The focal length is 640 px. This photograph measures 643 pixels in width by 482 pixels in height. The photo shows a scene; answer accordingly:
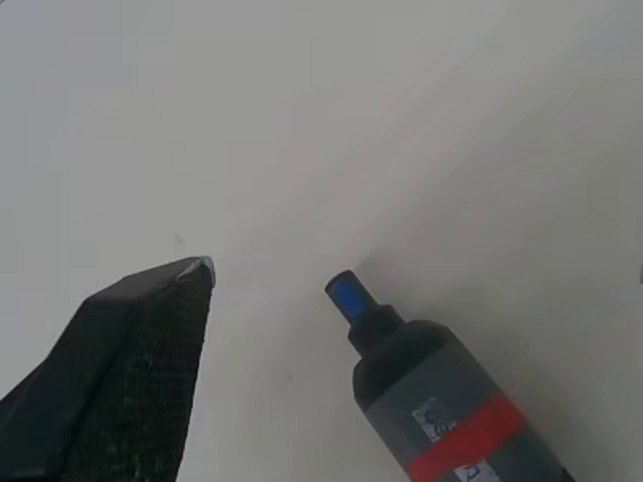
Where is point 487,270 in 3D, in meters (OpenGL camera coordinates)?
(0.049, -0.009, -0.184)

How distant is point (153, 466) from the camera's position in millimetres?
78

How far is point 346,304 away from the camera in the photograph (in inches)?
6.90

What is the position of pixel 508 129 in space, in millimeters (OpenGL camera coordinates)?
(59, 35, -195)

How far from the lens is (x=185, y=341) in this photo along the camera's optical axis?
9.2 centimetres

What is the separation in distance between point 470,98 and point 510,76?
0.015 meters

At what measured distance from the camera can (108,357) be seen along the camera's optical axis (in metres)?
0.068

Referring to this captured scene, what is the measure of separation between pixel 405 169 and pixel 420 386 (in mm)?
74

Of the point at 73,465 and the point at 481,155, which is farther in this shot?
the point at 481,155

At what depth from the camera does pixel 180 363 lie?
0.294ft

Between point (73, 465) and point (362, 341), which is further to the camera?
point (362, 341)

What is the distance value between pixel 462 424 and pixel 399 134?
0.315ft

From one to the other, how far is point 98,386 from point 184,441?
0.030 m

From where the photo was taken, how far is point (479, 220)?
0.621 feet

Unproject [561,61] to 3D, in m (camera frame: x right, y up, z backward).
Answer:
(0.077, 0.058, -0.195)

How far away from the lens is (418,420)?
15.4 centimetres

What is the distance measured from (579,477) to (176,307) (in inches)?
5.00

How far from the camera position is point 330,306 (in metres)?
0.190

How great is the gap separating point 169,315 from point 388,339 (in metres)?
0.092

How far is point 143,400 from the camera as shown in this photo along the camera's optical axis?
7.5cm
